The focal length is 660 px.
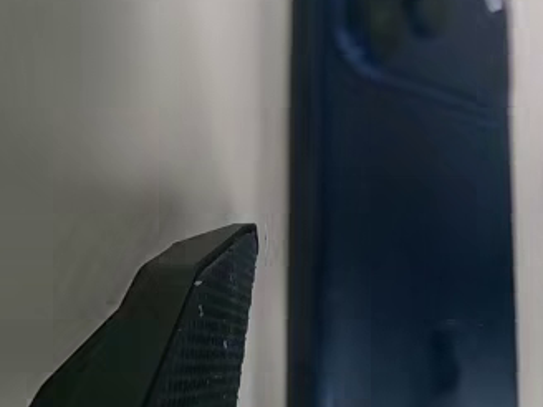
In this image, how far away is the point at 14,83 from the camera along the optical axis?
0.086m

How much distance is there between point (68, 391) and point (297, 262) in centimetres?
5.7

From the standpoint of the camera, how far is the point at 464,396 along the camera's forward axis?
14.4cm

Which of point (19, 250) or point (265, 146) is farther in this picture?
point (265, 146)

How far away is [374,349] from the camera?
12.3 centimetres

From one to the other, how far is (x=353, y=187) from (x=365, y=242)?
1.1 centimetres

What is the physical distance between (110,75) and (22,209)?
0.074 ft

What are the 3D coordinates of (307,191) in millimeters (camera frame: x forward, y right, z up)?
(118, 7, 2)

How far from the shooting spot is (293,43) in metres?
0.118

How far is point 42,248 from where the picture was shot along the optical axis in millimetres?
86

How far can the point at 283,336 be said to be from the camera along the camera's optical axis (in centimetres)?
11.6

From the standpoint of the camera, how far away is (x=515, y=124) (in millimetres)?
175

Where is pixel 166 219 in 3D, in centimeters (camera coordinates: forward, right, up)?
(10.0, -1.5, -0.2)

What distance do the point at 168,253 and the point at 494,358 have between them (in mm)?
97

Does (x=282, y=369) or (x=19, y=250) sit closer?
(x=19, y=250)

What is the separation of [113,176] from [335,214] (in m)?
0.042

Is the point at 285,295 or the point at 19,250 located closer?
the point at 19,250

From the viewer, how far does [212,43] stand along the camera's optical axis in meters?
0.107

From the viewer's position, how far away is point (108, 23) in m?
0.095

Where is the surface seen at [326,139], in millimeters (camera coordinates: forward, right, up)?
(119, 10, 12)

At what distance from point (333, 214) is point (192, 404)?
51 mm
